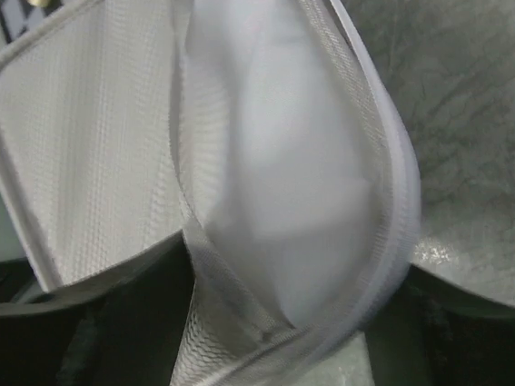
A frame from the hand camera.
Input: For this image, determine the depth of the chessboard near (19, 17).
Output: roughly 34.0 centimetres
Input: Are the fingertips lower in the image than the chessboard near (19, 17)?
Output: yes
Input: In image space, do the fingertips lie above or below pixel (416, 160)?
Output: below
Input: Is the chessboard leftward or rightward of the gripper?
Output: left
